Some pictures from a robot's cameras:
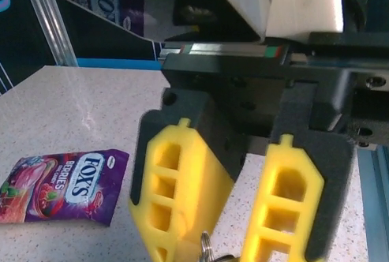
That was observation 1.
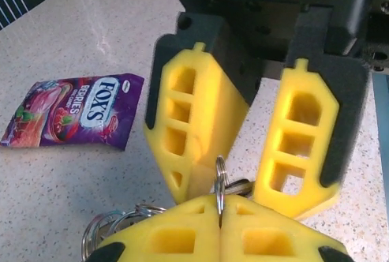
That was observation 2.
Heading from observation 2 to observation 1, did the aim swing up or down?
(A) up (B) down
A
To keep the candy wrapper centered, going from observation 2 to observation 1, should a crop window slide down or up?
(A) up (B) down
B
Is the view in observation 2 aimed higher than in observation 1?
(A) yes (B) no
B
